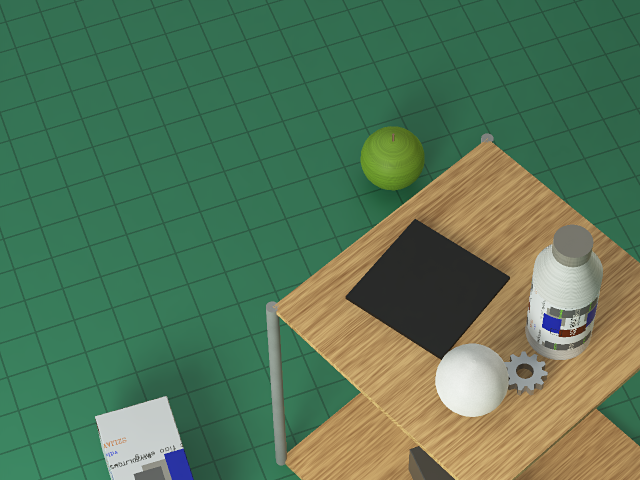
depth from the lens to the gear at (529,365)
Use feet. 5.2
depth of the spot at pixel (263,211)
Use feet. 6.6
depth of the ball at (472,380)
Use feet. 5.0
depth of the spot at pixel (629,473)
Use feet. 6.0
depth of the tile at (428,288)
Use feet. 5.4
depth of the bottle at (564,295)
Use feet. 5.0
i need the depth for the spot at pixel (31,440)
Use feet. 6.2
